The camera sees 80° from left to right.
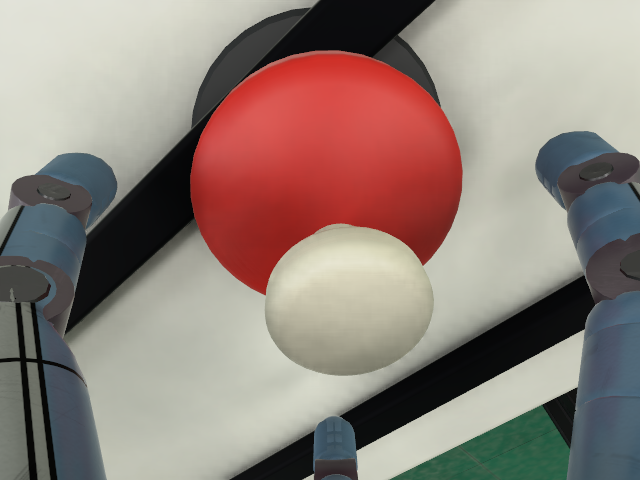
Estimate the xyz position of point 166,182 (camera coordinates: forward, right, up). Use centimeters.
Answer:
(14.4, -5.8, 2.2)

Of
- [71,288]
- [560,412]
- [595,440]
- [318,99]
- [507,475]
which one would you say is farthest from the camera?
[507,475]

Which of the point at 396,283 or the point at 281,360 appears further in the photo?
the point at 281,360

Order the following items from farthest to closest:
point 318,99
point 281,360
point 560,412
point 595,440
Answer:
point 560,412 > point 281,360 > point 318,99 > point 595,440

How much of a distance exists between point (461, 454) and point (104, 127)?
2.17m

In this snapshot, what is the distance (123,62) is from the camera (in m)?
0.14

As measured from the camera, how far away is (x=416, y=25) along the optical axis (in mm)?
135

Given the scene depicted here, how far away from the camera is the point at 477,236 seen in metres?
0.18

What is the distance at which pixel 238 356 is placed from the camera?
213mm

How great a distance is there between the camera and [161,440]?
248 millimetres

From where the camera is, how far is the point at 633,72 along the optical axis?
0.15 metres

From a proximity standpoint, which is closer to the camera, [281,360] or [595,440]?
[595,440]

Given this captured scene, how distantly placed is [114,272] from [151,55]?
88 millimetres

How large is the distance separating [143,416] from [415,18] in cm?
25.2

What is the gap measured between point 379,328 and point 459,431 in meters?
0.24

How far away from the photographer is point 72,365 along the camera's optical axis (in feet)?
0.20

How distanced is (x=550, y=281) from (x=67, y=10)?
0.24m

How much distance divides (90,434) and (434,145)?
94 mm

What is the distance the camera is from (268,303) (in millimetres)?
69

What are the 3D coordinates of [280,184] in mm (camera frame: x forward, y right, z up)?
(104, -11, 15)

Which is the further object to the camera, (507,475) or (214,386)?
(507,475)

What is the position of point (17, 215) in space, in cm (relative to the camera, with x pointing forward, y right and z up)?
(8.1, -6.4, 0.5)

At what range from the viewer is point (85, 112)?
0.14 m
